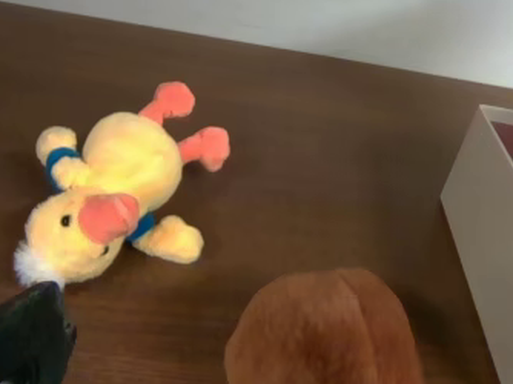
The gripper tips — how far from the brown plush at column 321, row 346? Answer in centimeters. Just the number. 10.6
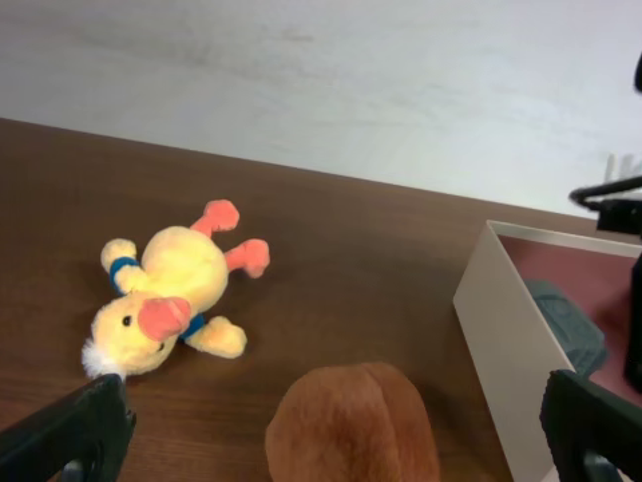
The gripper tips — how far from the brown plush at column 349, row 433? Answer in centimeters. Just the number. 10.5
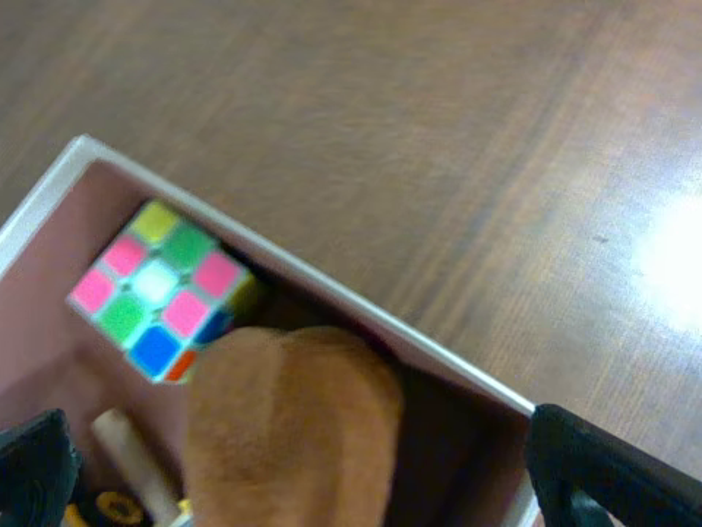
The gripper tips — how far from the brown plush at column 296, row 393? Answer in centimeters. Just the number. 5.2
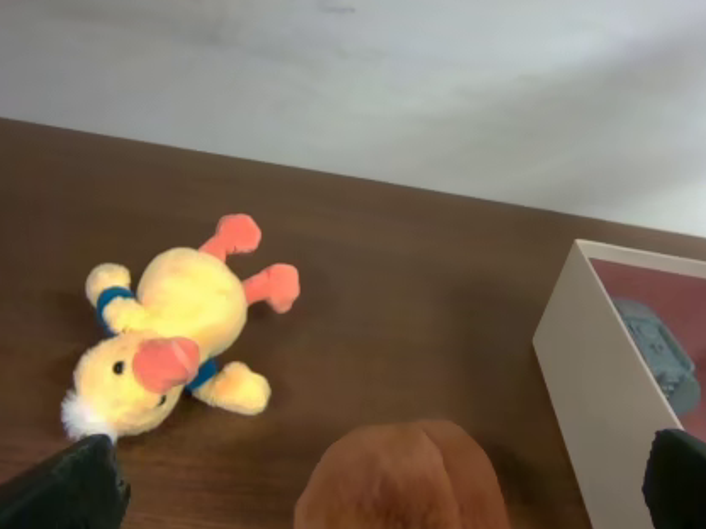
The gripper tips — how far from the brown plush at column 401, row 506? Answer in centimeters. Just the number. 10.5
